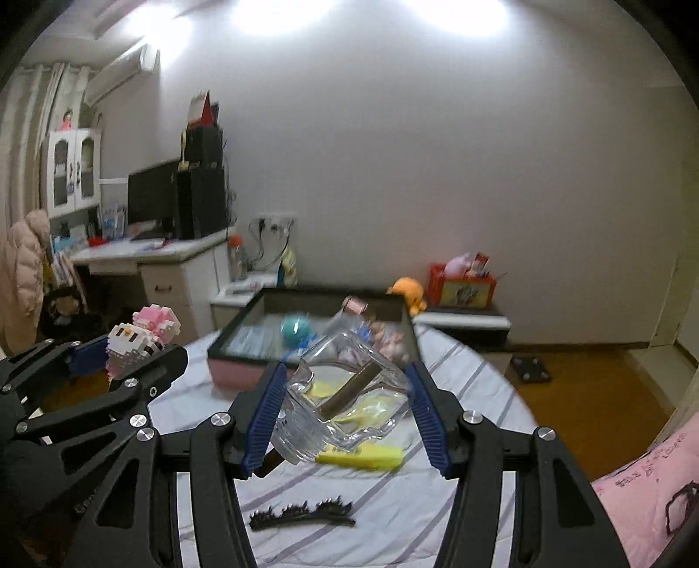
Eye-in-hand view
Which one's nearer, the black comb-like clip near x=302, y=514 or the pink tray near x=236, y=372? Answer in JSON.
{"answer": "black comb-like clip"}
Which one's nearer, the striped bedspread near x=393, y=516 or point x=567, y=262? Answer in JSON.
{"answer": "striped bedspread near x=393, y=516"}
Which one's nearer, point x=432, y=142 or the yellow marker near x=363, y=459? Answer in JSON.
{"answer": "yellow marker near x=363, y=459"}
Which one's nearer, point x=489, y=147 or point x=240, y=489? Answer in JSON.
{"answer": "point x=240, y=489"}
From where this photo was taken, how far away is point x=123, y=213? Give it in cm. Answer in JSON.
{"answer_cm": 145.4}
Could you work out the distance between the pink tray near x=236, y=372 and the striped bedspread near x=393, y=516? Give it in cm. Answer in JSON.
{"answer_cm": 24.9}
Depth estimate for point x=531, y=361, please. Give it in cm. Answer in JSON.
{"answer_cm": 141.3}
